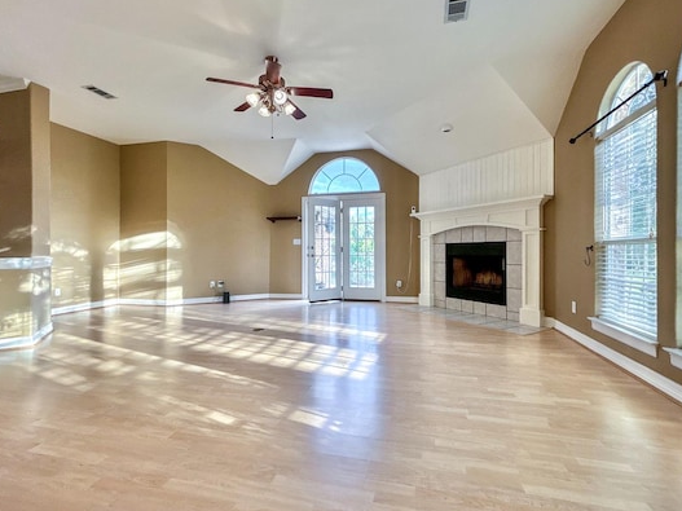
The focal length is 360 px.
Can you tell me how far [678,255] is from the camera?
251cm

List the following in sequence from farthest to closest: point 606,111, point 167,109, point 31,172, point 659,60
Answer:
point 167,109, point 31,172, point 606,111, point 659,60

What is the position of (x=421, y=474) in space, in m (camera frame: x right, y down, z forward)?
(0.38, 1.04, 1.74)

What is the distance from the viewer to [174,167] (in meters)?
7.09

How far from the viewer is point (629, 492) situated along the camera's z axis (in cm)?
159

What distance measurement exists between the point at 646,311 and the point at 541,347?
1.21 m

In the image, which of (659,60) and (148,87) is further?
(148,87)

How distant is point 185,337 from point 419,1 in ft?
14.3

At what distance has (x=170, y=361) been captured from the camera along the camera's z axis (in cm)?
354

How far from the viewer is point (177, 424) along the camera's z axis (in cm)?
225

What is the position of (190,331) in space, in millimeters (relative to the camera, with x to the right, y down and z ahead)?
(-1994, 1013, 4869)

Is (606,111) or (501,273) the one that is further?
(501,273)

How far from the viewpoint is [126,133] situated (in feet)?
21.6

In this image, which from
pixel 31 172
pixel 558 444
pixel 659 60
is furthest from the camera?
pixel 31 172

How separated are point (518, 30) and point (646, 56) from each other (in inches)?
42.7

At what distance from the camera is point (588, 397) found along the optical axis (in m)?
2.64

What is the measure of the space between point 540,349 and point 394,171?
466 cm

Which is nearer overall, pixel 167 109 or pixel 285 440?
pixel 285 440

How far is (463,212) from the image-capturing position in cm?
615

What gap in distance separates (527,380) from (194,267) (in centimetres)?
632

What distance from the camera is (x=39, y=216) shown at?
14.5 ft

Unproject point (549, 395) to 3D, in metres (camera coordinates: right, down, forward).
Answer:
(1.53, 1.03, 2.68)

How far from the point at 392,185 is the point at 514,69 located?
11.8ft
